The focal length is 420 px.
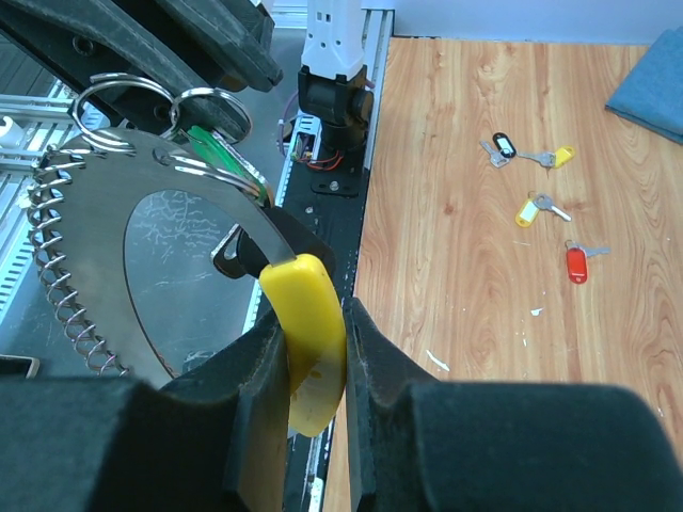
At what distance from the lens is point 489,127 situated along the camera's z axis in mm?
632

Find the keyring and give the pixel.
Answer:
[107,213]

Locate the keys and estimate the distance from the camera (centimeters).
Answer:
(530,208), 56.5 centimeters

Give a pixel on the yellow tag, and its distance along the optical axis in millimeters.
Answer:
(306, 347), 97 millimeters

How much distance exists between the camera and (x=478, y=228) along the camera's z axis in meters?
0.561

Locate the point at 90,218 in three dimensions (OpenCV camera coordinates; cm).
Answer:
(-6.3, -0.9, 10.5)

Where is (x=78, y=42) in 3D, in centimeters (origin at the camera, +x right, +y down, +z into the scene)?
(-8.4, -6.8, 13.2)

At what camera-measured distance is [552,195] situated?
573 millimetres

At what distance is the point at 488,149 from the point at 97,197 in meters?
0.602

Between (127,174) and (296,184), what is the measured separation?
0.523 meters

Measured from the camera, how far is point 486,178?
1.948 ft

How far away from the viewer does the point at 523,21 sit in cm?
72.5

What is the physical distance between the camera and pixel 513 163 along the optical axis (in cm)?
60.1

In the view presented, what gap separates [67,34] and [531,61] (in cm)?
73.1

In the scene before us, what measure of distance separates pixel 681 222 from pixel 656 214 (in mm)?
30

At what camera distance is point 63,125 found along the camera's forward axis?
71.2 cm

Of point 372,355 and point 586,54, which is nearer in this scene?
point 372,355

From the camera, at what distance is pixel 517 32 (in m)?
0.743

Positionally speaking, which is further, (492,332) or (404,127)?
(404,127)

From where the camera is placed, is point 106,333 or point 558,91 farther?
point 558,91
